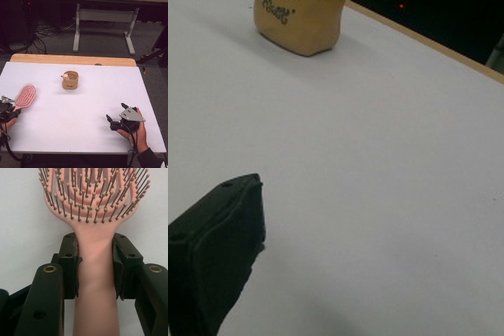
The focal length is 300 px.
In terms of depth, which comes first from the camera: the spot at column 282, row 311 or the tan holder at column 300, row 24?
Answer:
spot at column 282, row 311
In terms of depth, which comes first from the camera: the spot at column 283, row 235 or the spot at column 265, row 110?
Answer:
spot at column 283, row 235
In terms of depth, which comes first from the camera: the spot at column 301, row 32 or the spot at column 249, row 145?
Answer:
spot at column 249, row 145
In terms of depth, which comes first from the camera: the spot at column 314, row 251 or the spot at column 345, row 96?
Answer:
spot at column 314, row 251
